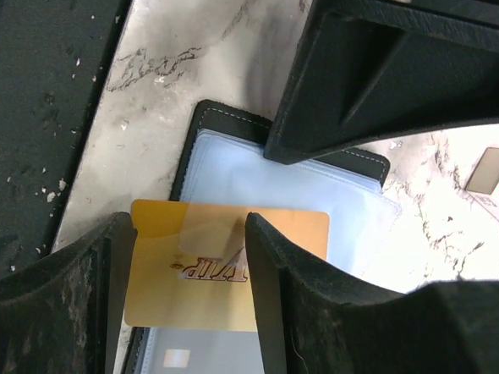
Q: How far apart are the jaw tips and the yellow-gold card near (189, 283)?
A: Something like 0.030 m.
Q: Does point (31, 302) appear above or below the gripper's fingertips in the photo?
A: In the photo, point (31, 302) is below the gripper's fingertips.
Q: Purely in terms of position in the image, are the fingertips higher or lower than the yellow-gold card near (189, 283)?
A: The fingertips are higher in the image.
